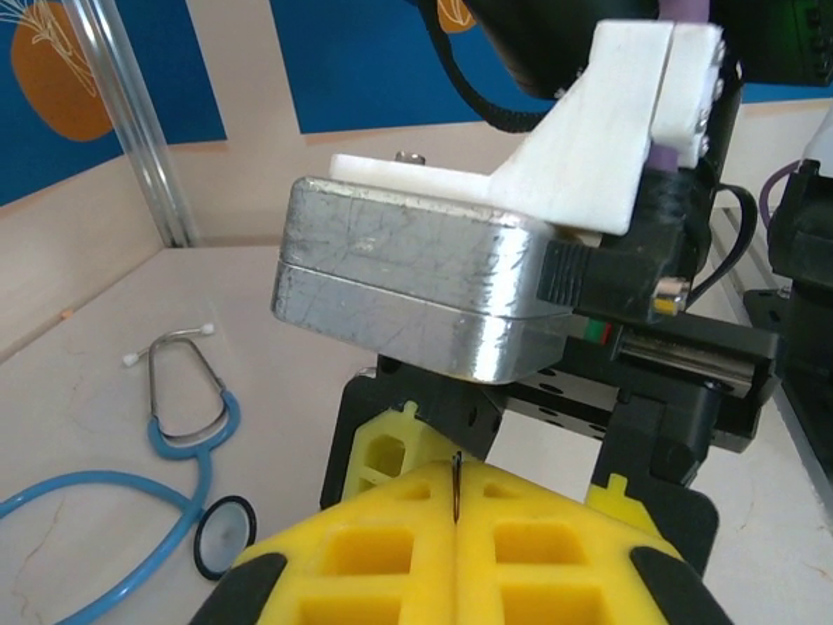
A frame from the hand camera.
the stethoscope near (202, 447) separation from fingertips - 14 in
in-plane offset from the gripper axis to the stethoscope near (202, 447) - left by 7 in / down by 8 in
